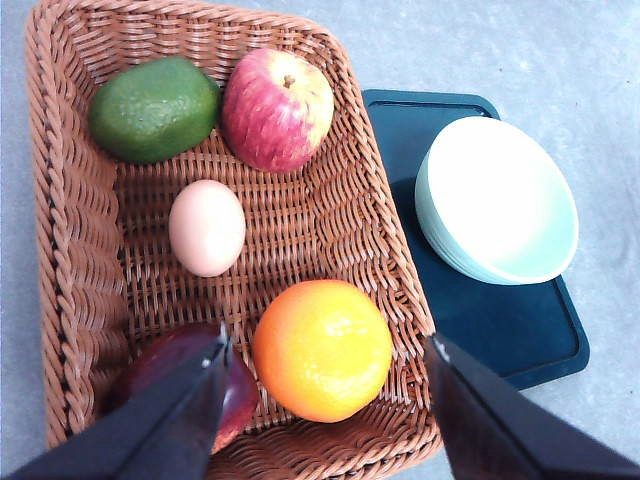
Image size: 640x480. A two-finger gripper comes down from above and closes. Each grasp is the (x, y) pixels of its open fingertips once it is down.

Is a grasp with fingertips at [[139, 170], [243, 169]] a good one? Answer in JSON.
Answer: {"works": false, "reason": "misses"}

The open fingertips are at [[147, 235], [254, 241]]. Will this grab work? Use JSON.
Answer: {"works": true}

